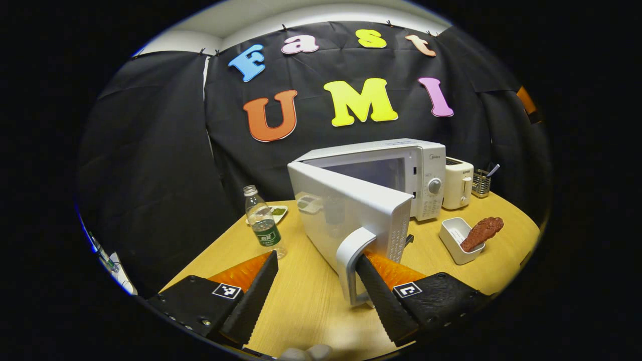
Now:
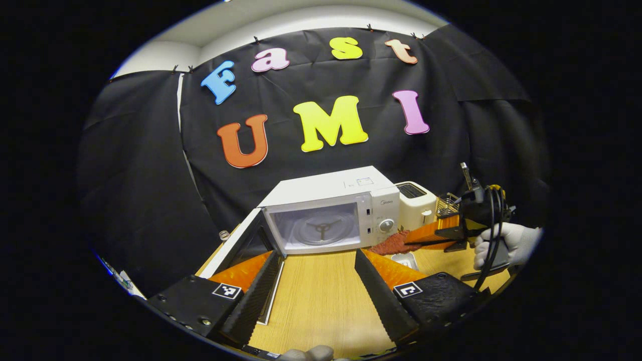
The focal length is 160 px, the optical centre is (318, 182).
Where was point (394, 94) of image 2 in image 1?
[419, 80]
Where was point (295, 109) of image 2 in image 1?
[325, 87]
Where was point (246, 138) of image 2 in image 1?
[274, 112]
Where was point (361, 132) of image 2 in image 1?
[391, 111]
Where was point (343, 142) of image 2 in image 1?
[374, 119]
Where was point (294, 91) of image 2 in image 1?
[324, 71]
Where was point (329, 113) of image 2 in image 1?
[359, 92]
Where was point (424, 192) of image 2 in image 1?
[459, 162]
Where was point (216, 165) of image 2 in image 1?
[239, 139]
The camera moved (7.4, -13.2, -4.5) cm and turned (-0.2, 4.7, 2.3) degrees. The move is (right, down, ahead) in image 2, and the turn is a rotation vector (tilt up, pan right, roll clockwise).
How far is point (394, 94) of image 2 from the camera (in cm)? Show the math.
Match in image 1: (419, 80)
Lens distortion: too large to triangulate
Depth by eye: about 65.3 cm
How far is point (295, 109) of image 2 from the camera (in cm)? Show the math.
Match in image 1: (325, 87)
Lens distortion: too large to triangulate
Depth by eye: about 71.0 cm
